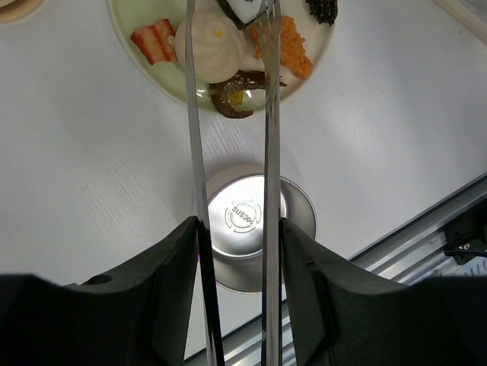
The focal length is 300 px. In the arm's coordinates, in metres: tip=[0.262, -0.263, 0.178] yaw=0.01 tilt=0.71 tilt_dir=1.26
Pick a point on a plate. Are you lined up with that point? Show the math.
Plate: at (131, 14)
Spot straight below the gripper: (201, 173)
Gap right in the image ~ -0.060 m
Gap up in the image ~ 0.142 m
Image right, in the arm's axes = (cos(yaw), sin(yaw)) = (cos(0.01), sin(0.01)) = (1.000, 0.010)
Image up, in the arm's axes = (-sin(yaw), cos(yaw)) = (-0.010, 1.000)
Move = gap right * image right + gap up * image up = -0.060 * (1.000, 0.010) + 0.142 * (-0.010, 1.000) = (-0.061, 0.141) m
Target = tip + move = (0.262, -0.263) + (-0.061, 0.141) = (0.201, -0.122) m
Length of the move = sqrt((-0.061)**2 + 0.141**2) = 0.154 m
Lined up (within 0.02 m)? 0.154 >= 0.02, so no
